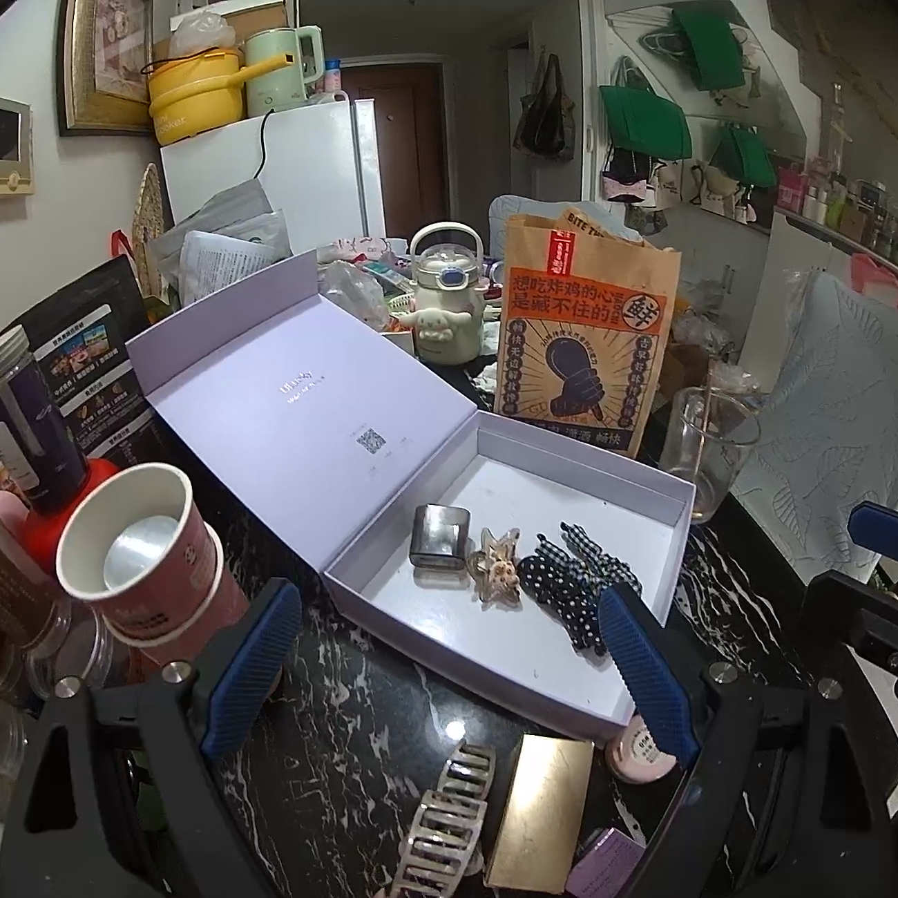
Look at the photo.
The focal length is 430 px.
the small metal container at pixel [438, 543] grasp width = 4.4 centimeters
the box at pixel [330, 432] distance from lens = 33.9 centimeters
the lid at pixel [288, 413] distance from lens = 33.5 centimeters
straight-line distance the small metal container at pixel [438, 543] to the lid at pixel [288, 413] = 16.3 centimeters
